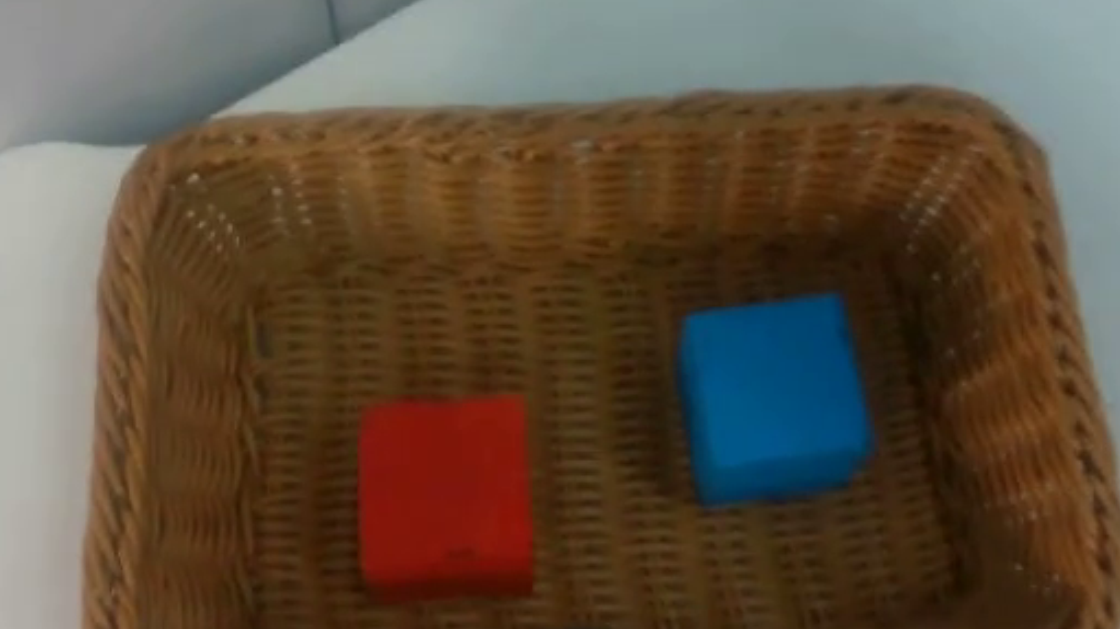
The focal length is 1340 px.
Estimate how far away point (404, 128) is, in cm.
42.5
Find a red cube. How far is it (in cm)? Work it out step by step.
Location: (443, 465)
Edge pixels: (438, 401), (449, 593)
Size in pixels = √((449 − 438)² + (593 − 401)²) = 192 px
Physical size ≈ 5.8 cm
Depth = focal length × physical size / size in pixels = 1340 × 5.8 / 192 = 40.5 cm
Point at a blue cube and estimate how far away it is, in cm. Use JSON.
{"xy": [770, 380], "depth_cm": 40.4}
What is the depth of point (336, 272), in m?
0.463
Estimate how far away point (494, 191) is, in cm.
44.4
